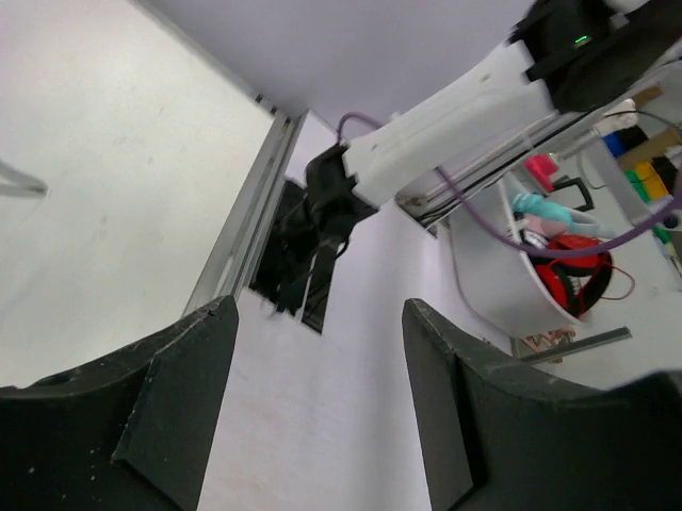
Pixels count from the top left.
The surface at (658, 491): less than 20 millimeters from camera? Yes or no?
no
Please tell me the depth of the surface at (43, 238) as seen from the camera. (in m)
Close to 0.356 meters.
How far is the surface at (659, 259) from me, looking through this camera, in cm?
215.6 centimeters.
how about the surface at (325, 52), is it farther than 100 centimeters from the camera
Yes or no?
no
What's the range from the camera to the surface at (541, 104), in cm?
Depth: 34.2 centimeters.
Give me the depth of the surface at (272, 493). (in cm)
39.3 centimeters from the camera.
